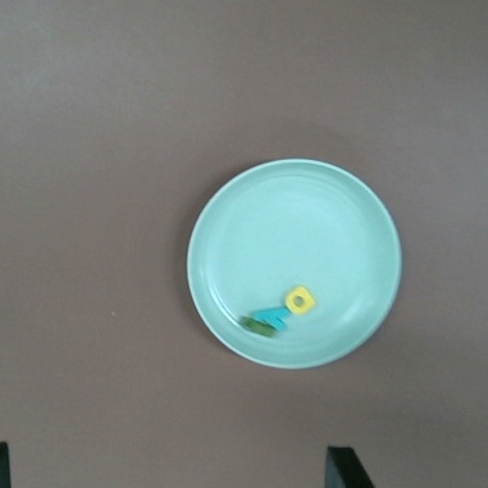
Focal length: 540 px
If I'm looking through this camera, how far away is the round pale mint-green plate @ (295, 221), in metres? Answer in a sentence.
The distance between the lens and the round pale mint-green plate @ (295, 221) is 0.513 m.
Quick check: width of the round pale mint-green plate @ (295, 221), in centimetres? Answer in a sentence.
The round pale mint-green plate @ (295, 221) measures 19.8 cm across.
